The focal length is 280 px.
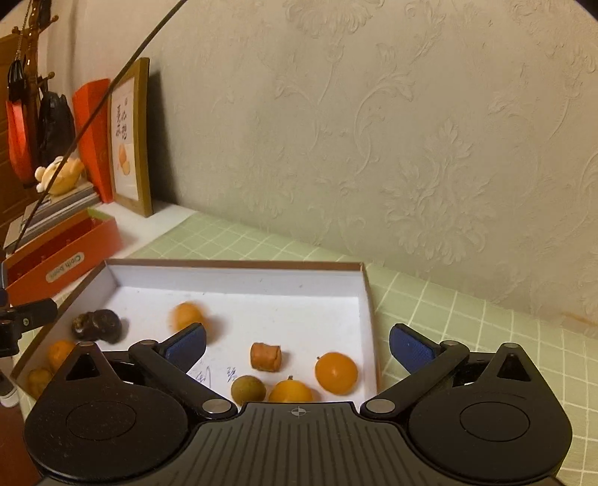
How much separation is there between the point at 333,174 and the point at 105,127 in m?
0.655

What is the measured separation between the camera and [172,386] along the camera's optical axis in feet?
0.209

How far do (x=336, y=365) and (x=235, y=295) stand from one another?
0.487 feet

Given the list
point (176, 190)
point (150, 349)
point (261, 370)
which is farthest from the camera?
point (176, 190)

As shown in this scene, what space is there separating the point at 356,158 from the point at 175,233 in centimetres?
30.3

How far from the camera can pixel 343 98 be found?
10.84 inches

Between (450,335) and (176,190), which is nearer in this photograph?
(450,335)

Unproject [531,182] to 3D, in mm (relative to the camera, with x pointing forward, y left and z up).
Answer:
(197, -229, 76)

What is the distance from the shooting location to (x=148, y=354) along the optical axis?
0.078 m

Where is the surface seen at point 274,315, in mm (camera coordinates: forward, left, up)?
(270, 25, -55)

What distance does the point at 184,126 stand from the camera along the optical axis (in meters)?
0.450

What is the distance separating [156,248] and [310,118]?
0.292 metres

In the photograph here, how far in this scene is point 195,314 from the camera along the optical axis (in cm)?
24.2

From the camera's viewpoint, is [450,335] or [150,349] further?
[450,335]

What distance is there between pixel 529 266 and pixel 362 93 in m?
0.267

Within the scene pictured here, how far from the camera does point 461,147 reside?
22.9cm

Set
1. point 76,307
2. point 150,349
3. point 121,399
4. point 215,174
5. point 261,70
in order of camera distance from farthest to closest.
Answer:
point 215,174 > point 261,70 > point 76,307 > point 150,349 > point 121,399

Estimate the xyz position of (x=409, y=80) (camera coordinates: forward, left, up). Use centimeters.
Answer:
(22.4, -11.1, 18.1)

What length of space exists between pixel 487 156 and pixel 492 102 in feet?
0.183

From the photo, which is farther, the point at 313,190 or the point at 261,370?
the point at 313,190

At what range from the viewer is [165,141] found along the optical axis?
19.89 inches

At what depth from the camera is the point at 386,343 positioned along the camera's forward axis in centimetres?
23.5

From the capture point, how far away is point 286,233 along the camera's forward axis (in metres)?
0.426
